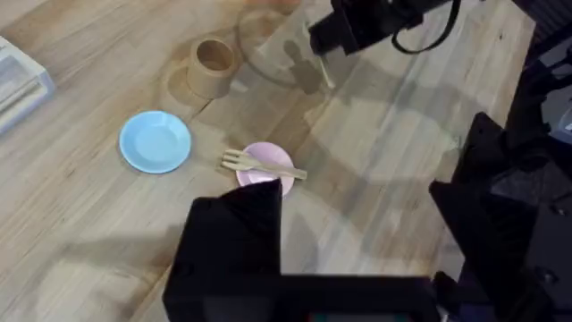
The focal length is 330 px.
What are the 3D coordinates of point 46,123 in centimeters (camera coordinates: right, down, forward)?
(-26.3, -4.5, 36.2)

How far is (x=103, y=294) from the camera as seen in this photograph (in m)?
0.332

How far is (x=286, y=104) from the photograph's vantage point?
479 millimetres

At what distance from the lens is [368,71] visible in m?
0.556

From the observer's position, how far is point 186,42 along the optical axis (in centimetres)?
45.3

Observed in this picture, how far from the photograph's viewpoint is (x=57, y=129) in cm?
36.4

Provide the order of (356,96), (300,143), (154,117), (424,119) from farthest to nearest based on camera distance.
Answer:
1. (424,119)
2. (356,96)
3. (300,143)
4. (154,117)

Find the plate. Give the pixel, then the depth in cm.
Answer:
(279, 160), 43.9 cm

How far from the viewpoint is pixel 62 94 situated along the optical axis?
376 mm

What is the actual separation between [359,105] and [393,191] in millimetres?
146

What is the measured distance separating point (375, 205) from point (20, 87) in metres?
0.465

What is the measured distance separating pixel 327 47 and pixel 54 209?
0.355 metres

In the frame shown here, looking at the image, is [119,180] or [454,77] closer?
[119,180]

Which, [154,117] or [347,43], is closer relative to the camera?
[347,43]

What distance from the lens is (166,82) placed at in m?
0.425

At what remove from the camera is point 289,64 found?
0.502 metres

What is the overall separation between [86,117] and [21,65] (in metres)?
0.078

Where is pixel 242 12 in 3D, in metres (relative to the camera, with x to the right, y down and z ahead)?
(-0.063, -0.233, 0.502)
